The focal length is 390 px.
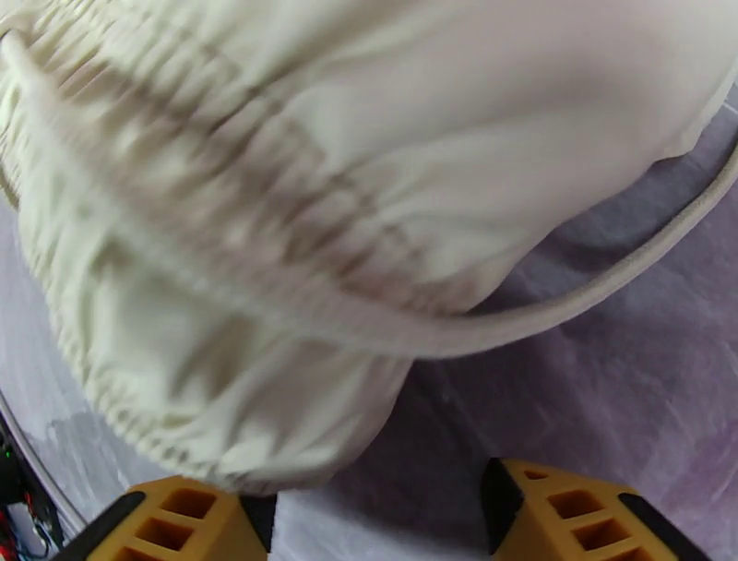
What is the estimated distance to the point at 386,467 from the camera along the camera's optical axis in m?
0.10

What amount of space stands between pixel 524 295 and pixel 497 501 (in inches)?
2.03

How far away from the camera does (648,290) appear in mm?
80

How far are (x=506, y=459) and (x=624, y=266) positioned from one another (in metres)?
0.06

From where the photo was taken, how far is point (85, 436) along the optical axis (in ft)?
0.51

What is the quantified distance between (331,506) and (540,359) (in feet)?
0.25

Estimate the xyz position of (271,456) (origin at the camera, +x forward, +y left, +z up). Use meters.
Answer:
(0.059, 0.018, -0.029)

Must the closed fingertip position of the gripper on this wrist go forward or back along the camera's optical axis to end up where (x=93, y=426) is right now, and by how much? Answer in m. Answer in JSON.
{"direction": "forward", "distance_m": 0.062}

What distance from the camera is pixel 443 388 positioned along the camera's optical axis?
9.7cm

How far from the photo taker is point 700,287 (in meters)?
0.07

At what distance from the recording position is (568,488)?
0.07m

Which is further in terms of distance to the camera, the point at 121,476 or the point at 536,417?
the point at 121,476

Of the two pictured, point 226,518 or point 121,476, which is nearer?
point 226,518

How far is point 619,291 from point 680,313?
20 mm

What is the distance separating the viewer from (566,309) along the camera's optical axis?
0.08 m

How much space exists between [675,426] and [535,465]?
43mm

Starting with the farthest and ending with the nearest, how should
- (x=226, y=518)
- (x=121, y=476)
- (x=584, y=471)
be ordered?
1. (x=121, y=476)
2. (x=584, y=471)
3. (x=226, y=518)

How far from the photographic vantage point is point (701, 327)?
74 mm

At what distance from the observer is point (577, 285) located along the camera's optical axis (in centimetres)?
8.7

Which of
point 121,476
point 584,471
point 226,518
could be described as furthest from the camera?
point 121,476

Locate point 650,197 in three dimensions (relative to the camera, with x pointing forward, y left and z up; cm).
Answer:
(8.1, -7.1, 2.2)

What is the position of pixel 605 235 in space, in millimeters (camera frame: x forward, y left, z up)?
(85, -56, 12)

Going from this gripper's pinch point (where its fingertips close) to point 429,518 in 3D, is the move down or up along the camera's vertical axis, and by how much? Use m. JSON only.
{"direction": "down", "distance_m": 0.018}

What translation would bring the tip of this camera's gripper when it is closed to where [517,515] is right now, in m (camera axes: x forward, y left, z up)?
(-0.023, -0.027, 0.000)

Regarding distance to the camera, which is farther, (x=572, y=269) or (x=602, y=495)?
(x=572, y=269)

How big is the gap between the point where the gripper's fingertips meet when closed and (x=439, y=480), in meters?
0.01

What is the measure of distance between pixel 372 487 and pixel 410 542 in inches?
0.86
